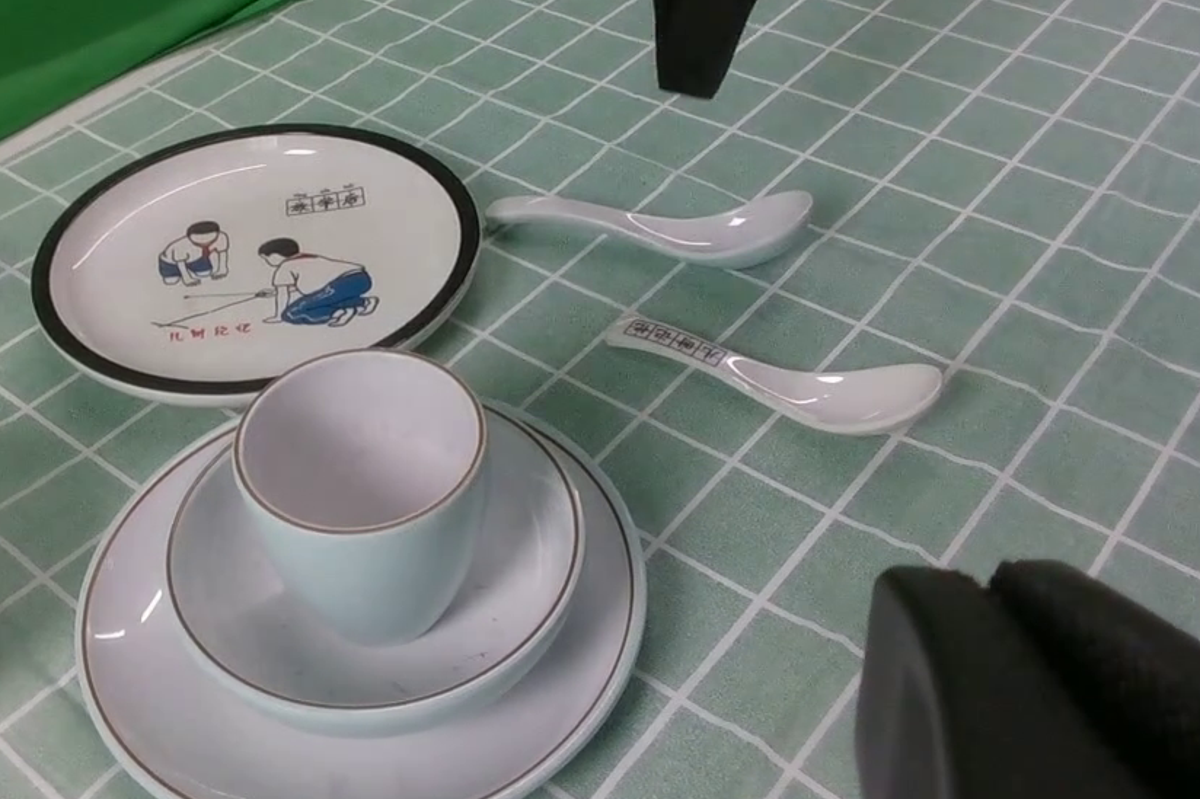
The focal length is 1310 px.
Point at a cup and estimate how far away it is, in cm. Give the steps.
Location: (358, 443)
Edges: (359, 351), (359, 642)
Apparent size = 642 − 351 = 291 px
Real size ≈ 8.8 cm
Depth = focal length × real size / apparent size = 1310 × 8.8 / 291 = 39.6 cm
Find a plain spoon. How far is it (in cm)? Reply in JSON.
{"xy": [870, 399], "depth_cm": 47.7}
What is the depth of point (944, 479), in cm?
46.8
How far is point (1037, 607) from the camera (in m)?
0.10
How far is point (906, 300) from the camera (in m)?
0.54
